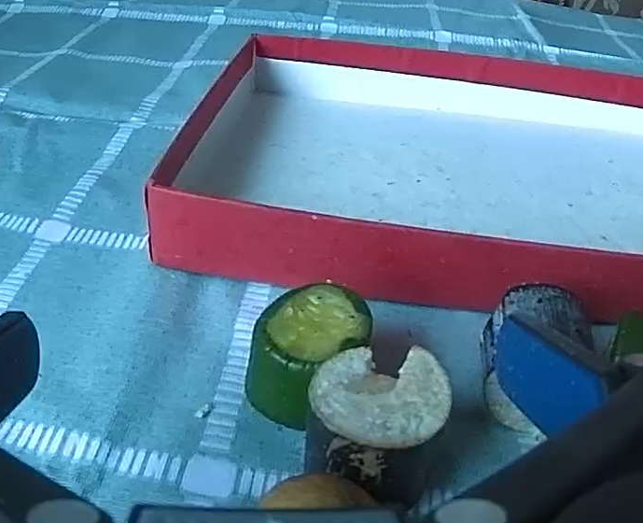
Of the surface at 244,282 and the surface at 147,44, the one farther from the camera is the surface at 147,44.
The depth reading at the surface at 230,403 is 20.0 centimetres.
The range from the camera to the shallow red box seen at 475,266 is 22.6 centimetres.
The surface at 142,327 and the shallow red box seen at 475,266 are 11.1 centimetres apart.
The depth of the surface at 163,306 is 23.4 centimetres.
